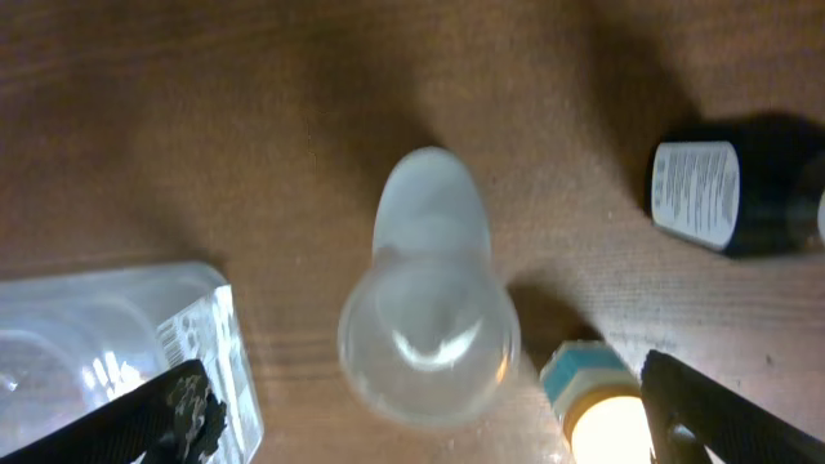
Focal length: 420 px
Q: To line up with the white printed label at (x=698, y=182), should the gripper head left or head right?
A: Right.
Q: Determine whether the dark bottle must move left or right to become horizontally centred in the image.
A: Left.
